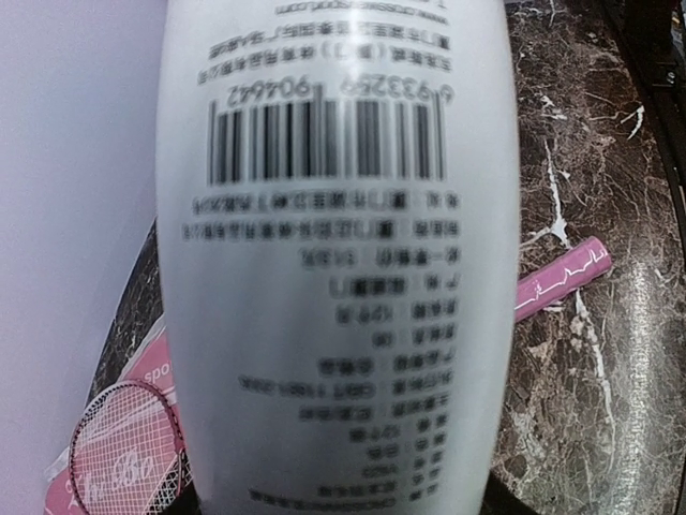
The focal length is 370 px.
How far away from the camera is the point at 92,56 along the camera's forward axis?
1.557 ft

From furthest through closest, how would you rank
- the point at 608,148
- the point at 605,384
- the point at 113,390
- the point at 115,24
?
1. the point at 115,24
2. the point at 113,390
3. the point at 608,148
4. the point at 605,384

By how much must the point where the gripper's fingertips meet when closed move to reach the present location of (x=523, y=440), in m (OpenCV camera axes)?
(0.129, 0.071, 0.118)

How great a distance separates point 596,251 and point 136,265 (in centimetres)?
61.2

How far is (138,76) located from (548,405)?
758 mm

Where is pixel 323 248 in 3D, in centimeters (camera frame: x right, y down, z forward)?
(-0.1, -0.1, 4.4)

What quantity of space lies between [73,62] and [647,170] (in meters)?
0.786

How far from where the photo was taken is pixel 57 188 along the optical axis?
0.456 meters

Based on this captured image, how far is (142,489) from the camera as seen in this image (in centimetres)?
31.7

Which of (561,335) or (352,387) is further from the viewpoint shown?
(561,335)

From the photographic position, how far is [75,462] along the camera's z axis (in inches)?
14.80

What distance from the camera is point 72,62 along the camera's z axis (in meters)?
0.445

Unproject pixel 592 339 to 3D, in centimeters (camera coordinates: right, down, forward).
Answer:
(18.7, 5.8, 21.6)

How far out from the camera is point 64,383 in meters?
0.459

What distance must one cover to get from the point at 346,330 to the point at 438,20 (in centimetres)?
4.5

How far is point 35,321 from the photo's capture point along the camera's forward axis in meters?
0.427

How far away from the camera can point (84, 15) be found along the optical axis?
17.34 inches

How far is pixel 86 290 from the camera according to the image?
50.4 centimetres

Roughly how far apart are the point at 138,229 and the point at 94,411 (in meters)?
0.323

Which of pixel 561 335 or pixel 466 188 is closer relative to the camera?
pixel 466 188

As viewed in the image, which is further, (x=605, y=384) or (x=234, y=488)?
(x=605, y=384)

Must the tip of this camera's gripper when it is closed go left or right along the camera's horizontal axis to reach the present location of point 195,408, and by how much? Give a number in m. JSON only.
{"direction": "left", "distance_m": 0.025}

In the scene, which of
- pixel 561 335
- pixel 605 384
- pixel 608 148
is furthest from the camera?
pixel 608 148

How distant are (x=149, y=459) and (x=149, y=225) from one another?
41.6 cm

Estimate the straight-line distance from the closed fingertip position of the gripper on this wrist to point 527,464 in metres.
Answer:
0.190

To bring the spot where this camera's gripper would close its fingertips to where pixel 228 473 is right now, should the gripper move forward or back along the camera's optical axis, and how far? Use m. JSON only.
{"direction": "back", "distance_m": 0.040}

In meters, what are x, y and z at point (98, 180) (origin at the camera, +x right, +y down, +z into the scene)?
(-0.392, -0.130, 0.516)
